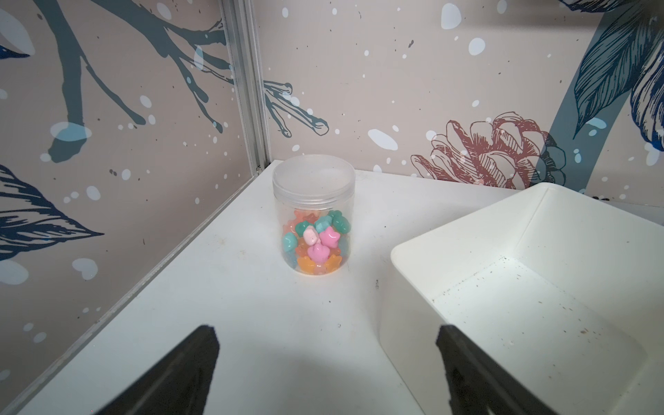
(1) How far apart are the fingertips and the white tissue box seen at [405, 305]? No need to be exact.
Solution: ~8 centimeters
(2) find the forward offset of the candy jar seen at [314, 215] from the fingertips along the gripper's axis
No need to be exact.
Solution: ~13 centimeters
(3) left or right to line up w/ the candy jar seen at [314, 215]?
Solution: left
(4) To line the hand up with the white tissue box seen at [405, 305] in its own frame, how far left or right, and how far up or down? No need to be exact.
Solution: right: 5 centimeters / down: 4 centimeters
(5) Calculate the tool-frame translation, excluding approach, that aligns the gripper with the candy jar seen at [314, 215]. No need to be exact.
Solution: left: 1 centimeter / down: 2 centimeters
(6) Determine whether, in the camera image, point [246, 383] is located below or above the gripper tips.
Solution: below
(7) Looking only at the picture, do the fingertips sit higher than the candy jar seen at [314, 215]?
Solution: no
